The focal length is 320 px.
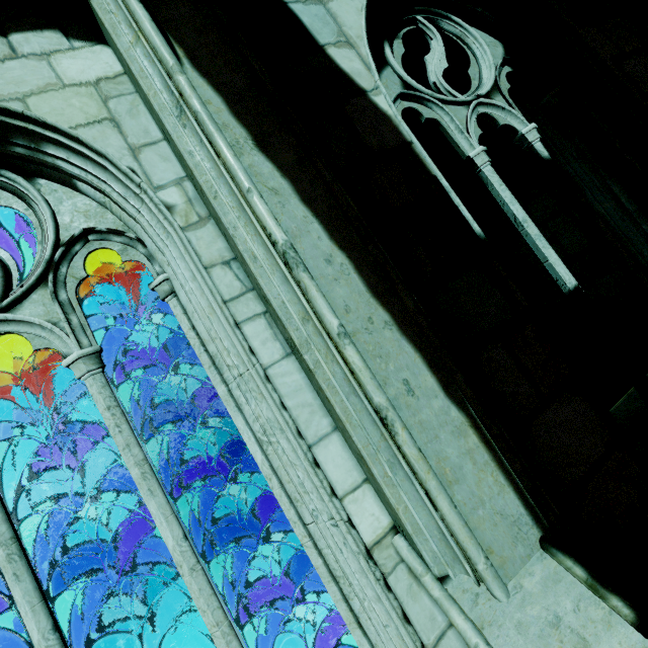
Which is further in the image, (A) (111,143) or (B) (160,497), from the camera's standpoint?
(A) (111,143)

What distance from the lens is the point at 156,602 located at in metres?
4.39

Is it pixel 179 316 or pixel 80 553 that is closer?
pixel 179 316

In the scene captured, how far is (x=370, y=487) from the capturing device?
7.10 ft

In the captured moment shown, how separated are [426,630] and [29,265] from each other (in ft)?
27.4

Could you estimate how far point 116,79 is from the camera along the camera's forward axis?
2.57m

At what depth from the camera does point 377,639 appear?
7.22 ft

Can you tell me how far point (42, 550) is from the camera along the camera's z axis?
93.3 inches

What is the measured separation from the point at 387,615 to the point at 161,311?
24.6 ft

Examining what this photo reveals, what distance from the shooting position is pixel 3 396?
2.89 m

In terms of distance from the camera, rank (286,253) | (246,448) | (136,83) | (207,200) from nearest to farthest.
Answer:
1. (286,253)
2. (207,200)
3. (136,83)
4. (246,448)

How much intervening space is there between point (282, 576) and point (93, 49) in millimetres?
11286

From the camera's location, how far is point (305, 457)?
2131 mm

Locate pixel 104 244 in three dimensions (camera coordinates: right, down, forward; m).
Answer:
(-1.77, -0.64, 2.62)

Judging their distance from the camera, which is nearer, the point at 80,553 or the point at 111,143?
the point at 111,143

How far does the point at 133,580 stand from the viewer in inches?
164

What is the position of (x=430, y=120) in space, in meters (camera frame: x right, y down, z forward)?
(1.11, -2.11, 3.37)

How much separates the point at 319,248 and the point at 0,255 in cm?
245

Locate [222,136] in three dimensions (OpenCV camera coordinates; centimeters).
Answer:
(-65, -120, 207)

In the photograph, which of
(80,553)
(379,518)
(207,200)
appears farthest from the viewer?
(80,553)

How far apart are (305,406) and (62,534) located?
2.40 metres

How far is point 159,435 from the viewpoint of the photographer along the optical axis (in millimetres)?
6359

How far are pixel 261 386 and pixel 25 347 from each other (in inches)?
182
